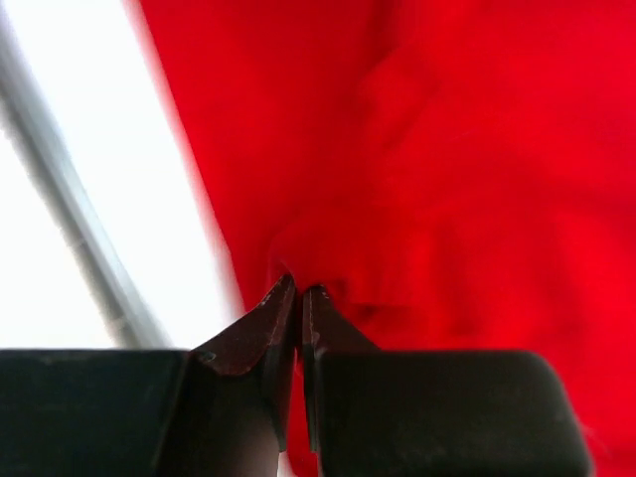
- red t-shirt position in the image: column 446, row 179
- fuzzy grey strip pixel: column 70, row 204
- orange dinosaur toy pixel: no orange dinosaur toy in view
